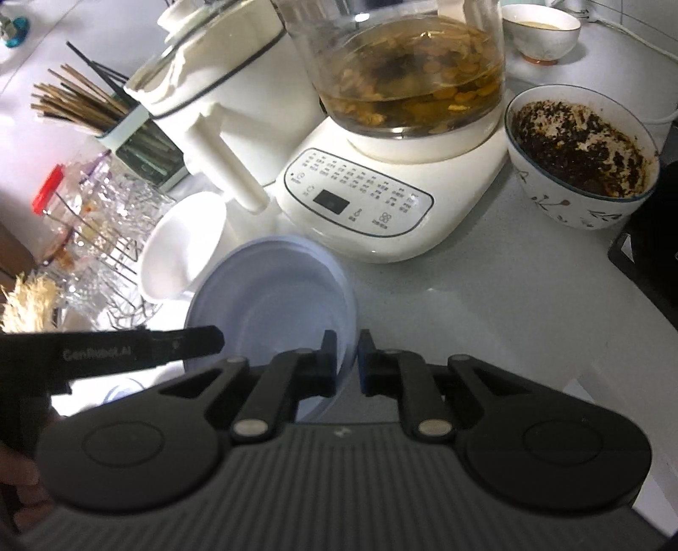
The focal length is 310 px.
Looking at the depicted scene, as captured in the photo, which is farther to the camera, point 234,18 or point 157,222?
point 157,222

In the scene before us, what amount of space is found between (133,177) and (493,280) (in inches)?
14.42

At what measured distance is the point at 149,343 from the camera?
113 mm

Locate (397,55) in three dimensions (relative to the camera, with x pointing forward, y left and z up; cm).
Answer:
(15.6, -3.2, 12.1)

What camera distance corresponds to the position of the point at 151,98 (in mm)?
216

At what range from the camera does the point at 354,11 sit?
5.27 inches

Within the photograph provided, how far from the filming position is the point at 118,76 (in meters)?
0.309

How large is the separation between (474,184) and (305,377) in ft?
0.576

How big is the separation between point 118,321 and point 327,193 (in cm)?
30.8

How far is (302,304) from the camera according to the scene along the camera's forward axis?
189 mm

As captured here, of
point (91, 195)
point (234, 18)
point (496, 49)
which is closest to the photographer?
point (496, 49)

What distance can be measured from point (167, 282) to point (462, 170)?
29.3 cm

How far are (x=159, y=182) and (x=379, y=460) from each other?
1.592 feet

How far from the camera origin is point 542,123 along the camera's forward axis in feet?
0.668

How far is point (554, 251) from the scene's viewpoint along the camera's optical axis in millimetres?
191

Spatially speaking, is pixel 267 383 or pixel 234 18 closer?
pixel 267 383

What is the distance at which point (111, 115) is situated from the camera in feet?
1.036

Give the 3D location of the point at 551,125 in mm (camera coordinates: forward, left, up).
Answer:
(203, -175, 113)

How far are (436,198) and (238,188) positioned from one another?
16.4cm

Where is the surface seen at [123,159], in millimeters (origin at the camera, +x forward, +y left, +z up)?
(355, 317, 145)

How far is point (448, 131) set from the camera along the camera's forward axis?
0.194 metres

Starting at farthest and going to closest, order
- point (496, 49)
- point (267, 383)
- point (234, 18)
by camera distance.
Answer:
point (234, 18) → point (496, 49) → point (267, 383)

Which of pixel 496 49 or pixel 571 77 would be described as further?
pixel 571 77
